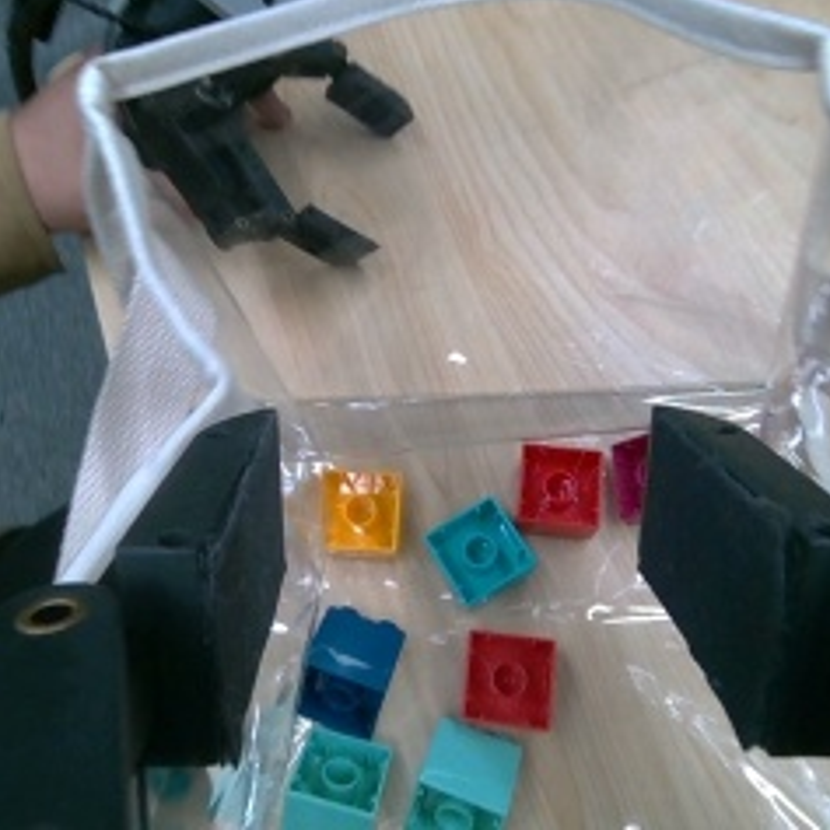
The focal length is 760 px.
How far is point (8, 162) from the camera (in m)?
0.34
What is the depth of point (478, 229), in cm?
36.9
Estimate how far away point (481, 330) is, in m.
0.35
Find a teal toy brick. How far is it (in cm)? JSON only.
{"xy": [337, 786], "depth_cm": 26.4}
